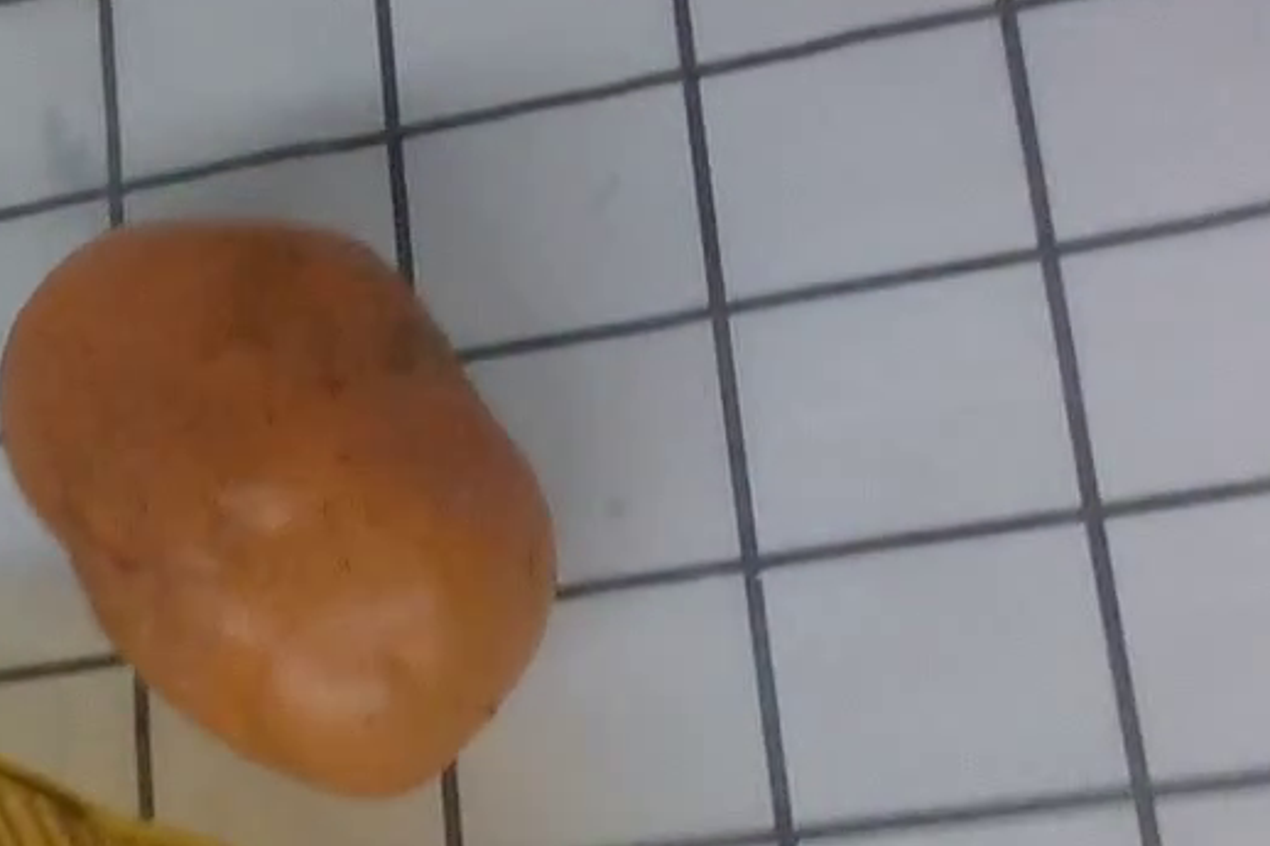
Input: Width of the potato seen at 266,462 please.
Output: Approximately 6.0 cm.
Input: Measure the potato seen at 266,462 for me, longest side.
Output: About 8.7 cm, I think.
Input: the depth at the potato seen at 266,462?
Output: I'd estimate 28.8 cm.
